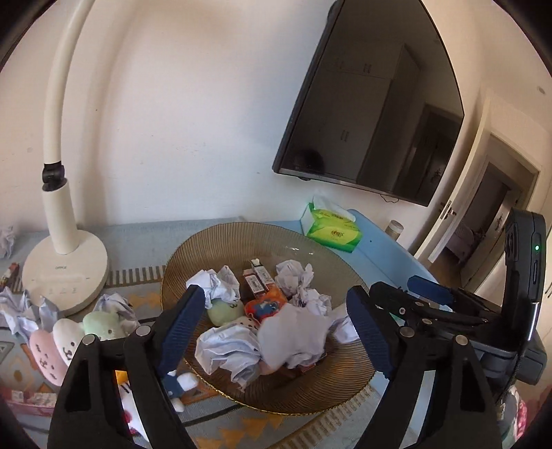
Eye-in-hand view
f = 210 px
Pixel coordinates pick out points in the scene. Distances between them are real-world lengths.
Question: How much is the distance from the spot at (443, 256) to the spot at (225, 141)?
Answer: That's roughly 467.7 cm.

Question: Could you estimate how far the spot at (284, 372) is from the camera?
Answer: It's about 19.7 cm away.

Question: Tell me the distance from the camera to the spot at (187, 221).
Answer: The spot at (187, 221) sits about 37.9 cm away.

